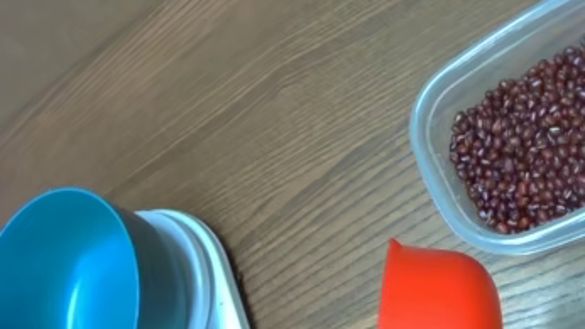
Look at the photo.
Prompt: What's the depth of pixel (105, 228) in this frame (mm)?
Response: Close to 441 mm.

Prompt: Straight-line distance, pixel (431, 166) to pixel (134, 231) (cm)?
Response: I'd say 19.8 cm.

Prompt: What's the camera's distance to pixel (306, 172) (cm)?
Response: 42.8 cm from the camera.

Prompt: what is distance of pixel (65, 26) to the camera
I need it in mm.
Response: About 582 mm from the camera.

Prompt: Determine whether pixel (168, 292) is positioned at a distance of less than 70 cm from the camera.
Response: Yes

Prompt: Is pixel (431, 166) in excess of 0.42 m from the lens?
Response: No

